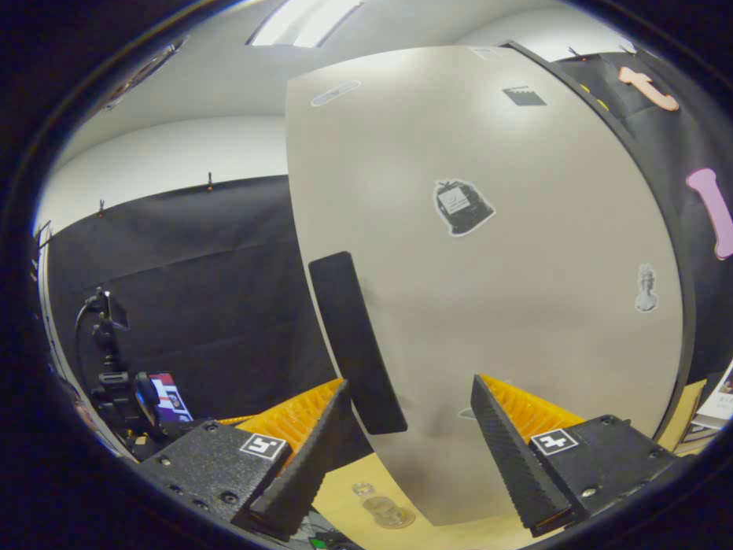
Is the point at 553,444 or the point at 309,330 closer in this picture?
the point at 553,444

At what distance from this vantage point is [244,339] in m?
0.573

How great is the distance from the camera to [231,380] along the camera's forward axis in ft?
1.687

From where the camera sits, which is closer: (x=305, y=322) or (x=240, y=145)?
(x=305, y=322)

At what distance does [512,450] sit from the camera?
0.198ft

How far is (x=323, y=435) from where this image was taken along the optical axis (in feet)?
0.295

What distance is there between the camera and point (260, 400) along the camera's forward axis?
1.735 ft

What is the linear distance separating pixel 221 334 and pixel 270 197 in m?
0.484

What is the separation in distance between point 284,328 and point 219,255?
0.283 m

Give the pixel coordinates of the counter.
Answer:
[362, 485]

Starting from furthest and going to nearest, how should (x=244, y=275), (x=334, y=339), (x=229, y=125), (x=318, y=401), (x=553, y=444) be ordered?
(x=229, y=125) > (x=244, y=275) > (x=334, y=339) > (x=318, y=401) > (x=553, y=444)

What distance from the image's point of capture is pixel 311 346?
2.156 ft

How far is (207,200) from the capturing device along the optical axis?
62.2 centimetres

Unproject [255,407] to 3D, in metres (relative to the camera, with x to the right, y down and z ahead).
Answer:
(-0.297, 0.370, 0.514)

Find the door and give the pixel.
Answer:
[512, 291]

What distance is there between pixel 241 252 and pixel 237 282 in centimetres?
9.1

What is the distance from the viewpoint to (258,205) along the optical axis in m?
0.710

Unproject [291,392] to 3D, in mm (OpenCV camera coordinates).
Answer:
(-216, 353, 600)

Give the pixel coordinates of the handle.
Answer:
(354, 346)

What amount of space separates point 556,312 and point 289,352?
25.47 inches
